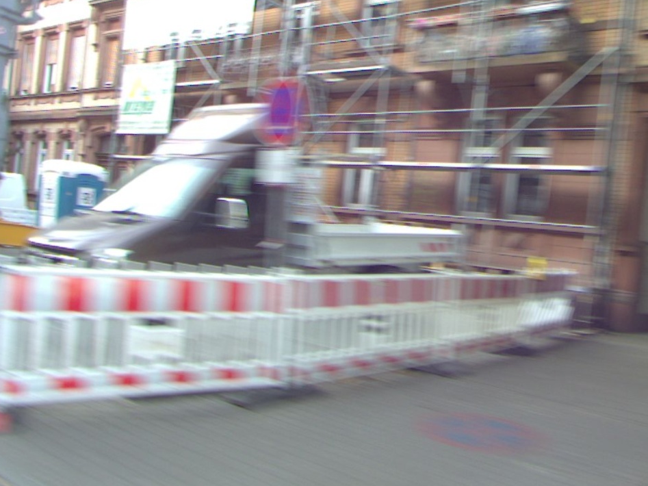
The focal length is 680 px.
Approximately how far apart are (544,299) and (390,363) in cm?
387

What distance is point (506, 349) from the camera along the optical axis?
8.82 metres

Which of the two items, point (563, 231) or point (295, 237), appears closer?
point (295, 237)

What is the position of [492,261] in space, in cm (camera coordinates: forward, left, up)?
(1326, -339, -36)

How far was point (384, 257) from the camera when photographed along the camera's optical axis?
32.0 feet

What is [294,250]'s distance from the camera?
916 cm

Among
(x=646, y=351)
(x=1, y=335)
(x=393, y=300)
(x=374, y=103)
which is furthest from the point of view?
(x=374, y=103)

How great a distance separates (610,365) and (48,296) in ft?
22.7

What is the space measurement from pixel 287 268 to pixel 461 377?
274cm

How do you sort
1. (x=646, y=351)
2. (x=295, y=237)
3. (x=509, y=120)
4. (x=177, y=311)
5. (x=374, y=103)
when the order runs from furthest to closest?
(x=374, y=103)
(x=509, y=120)
(x=646, y=351)
(x=295, y=237)
(x=177, y=311)

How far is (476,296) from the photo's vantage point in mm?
7906

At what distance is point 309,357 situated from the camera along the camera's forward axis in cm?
814

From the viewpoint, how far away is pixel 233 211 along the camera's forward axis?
7556 mm

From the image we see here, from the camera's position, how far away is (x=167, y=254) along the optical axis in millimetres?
7458

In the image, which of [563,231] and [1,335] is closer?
[1,335]

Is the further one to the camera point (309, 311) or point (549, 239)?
point (549, 239)

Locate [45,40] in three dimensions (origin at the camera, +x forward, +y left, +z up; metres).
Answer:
(28.12, 10.55, 7.48)

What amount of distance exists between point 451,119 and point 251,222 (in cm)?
739

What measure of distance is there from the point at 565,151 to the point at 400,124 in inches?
155

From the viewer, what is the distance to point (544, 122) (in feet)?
46.8

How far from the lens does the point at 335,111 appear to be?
55.2ft

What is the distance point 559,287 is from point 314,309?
553 centimetres

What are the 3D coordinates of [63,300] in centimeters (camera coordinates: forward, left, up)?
(509, 181, -39)
